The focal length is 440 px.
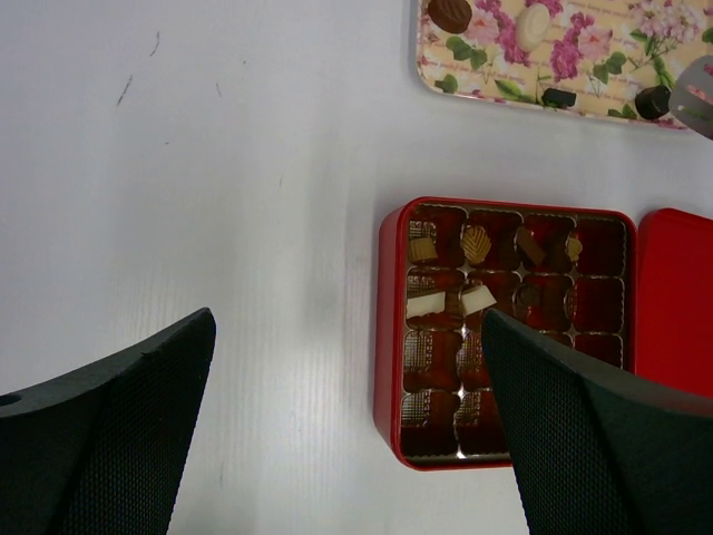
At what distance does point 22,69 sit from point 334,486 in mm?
369

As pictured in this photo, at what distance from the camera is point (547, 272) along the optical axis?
13.54 inches

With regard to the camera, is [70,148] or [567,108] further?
[567,108]

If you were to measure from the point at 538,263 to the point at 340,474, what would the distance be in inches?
8.78

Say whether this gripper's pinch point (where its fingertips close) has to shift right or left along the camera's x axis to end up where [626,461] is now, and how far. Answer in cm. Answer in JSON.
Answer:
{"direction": "right", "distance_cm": 4.8}

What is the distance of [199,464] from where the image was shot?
0.312m

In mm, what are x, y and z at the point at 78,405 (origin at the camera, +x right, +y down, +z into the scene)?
(-50, 24, 77)

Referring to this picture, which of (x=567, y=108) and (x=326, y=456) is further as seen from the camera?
(x=567, y=108)

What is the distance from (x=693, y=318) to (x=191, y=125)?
1.497ft

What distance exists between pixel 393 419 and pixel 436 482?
3.93 inches

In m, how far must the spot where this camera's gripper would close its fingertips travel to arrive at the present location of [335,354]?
0.190

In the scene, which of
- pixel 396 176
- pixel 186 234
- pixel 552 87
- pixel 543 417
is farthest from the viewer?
pixel 552 87

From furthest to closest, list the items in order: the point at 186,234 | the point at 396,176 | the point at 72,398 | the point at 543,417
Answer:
the point at 396,176, the point at 186,234, the point at 543,417, the point at 72,398

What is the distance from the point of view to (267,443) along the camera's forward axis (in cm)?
32.1

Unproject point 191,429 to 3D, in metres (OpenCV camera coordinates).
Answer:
(-0.050, 0.047, 0.129)

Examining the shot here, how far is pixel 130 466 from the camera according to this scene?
0.310 feet

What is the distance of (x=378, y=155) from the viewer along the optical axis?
0.343 m

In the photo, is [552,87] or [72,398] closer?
[72,398]

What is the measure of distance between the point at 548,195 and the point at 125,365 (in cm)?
35.7

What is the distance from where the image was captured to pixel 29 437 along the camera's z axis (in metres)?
0.065

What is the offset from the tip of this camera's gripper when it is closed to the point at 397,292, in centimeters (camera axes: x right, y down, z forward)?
(3.0, -0.3, 14.2)

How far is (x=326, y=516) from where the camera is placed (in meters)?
0.329

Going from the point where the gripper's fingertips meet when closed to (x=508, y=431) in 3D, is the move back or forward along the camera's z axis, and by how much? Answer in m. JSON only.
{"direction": "back", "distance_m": 0.023}

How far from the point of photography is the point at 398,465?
0.340 meters

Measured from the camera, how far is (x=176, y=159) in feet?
1.028

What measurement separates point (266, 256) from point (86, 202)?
129 mm

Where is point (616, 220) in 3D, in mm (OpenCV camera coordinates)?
(192, -37, 321)
